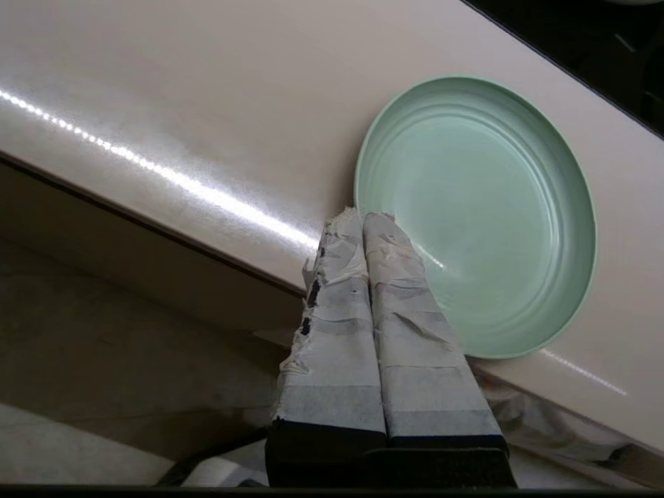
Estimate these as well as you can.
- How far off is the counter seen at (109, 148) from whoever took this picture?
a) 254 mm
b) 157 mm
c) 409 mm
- a
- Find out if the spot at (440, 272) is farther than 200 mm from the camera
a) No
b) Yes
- b
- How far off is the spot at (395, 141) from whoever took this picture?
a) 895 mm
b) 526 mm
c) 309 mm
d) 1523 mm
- c
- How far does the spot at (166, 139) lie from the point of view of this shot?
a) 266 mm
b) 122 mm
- a
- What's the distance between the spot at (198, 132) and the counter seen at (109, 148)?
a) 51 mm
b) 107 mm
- a
